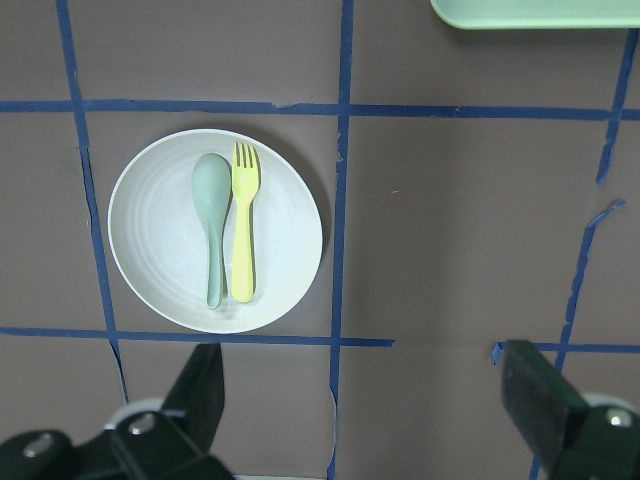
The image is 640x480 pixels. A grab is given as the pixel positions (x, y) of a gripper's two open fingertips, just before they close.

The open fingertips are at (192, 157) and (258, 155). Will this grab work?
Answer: No

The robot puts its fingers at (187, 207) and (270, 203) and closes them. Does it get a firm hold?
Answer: Yes

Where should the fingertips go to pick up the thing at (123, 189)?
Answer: [[196, 229], [263, 231]]

